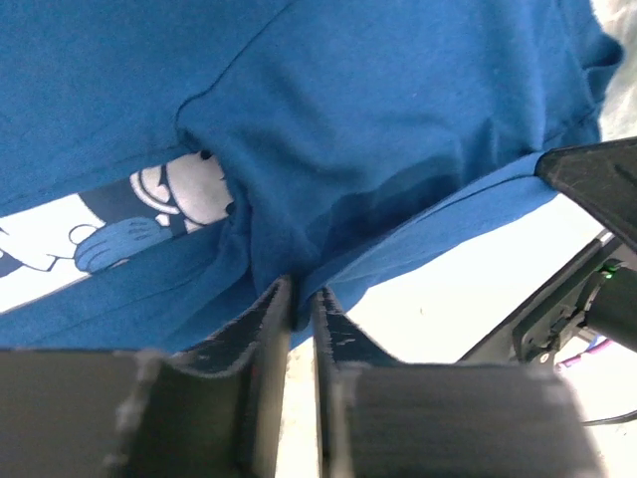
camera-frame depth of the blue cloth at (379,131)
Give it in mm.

162

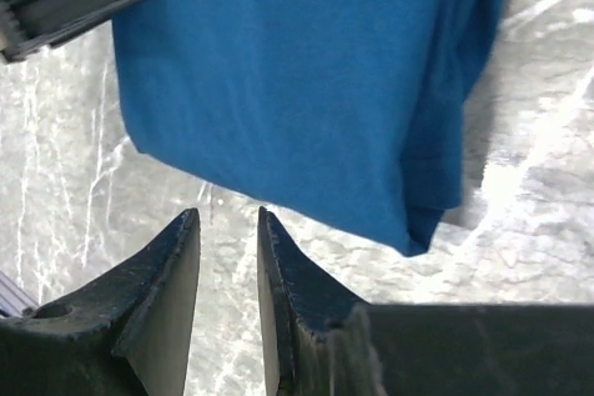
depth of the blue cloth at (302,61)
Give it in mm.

213

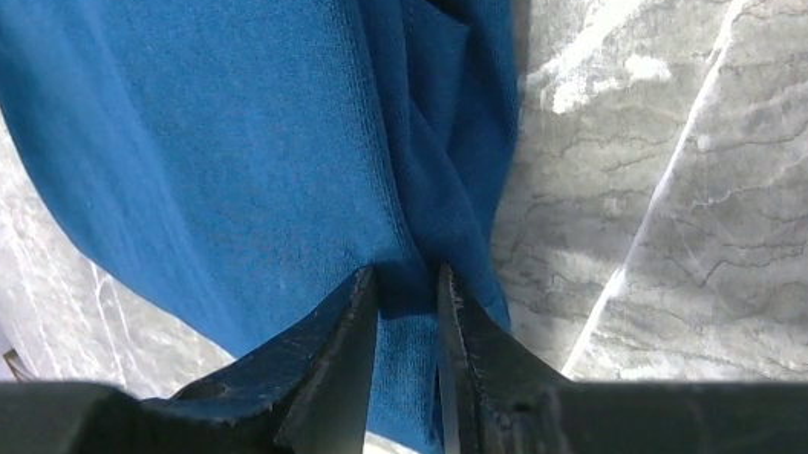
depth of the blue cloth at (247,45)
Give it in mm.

126

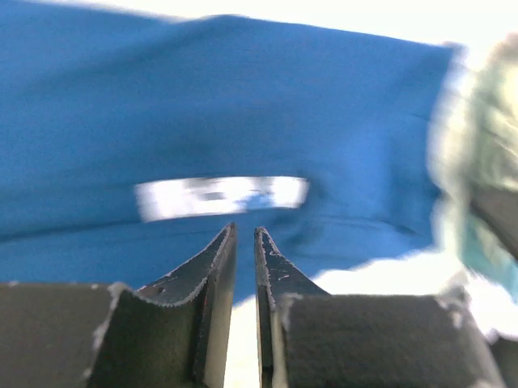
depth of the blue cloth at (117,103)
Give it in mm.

187

